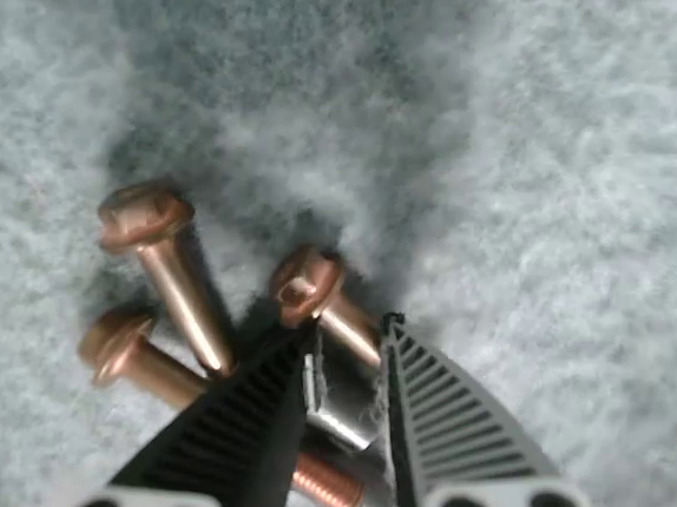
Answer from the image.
[request] How far from the spot at pixel (457, 76) is the spot at pixel (211, 338)? Measure in centimetres.
[reply] Roughly 8 centimeters.
[request] How far from the spot at pixel (107, 27) is the spot at pixel (81, 445)? Measure in centimetres.
[reply] Roughly 11 centimeters.
[request] How far from the spot at pixel (645, 499) is the spot at pixel (361, 455)? Measure in centimetres.
[reply] Roughly 9 centimeters.
[request] Is the spot at pixel (457, 76) nearer to the camera than the spot at pixel (81, 445), or the other way round?
[reply] The spot at pixel (457, 76).
[request] Identify the one closer to the camera: the spot at pixel (361, 455) or the spot at pixel (107, 27).
[reply] The spot at pixel (107, 27).
[request] quick q: the spot at pixel (322, 468) farther from cam than the spot at pixel (645, 499)? Answer yes or no.
[reply] No.
[request] What is the depth value of the spot at pixel (211, 338)? Measure in centimetres.
[reply] Roughly 12 centimeters.
